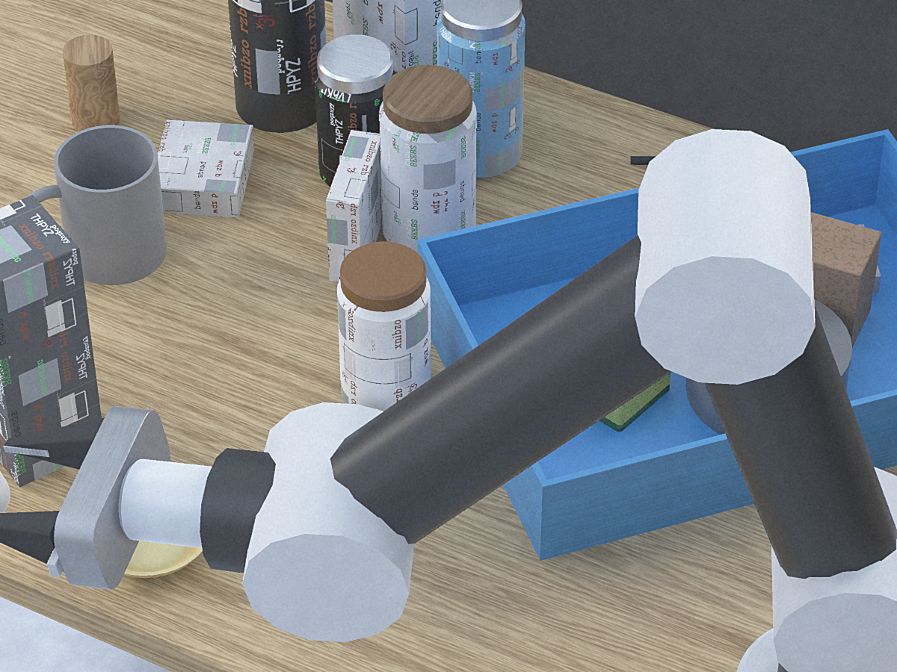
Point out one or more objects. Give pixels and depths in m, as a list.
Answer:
- box [205, 167]: 2.119 m
- jar [427, 154]: 2.002 m

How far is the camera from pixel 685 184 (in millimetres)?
1468

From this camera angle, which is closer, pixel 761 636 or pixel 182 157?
pixel 761 636

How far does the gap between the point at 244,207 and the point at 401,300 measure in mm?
293

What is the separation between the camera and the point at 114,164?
81.70 inches

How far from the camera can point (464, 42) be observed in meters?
2.055

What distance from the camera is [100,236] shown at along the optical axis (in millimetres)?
2027

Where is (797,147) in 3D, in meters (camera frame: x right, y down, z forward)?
(0.322, -0.174, 2.504)

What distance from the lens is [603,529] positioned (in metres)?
1.864

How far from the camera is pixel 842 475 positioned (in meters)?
1.563

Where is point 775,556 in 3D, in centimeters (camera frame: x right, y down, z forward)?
(20.1, 13.6, 166.8)

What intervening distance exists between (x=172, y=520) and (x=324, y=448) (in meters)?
0.104

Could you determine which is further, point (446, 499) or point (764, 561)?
point (764, 561)

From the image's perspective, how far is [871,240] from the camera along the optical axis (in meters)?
1.973

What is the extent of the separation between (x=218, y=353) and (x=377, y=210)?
0.575 feet

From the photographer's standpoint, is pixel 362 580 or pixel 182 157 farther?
pixel 182 157

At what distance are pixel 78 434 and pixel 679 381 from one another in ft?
1.684

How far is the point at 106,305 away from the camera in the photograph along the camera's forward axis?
2047 millimetres
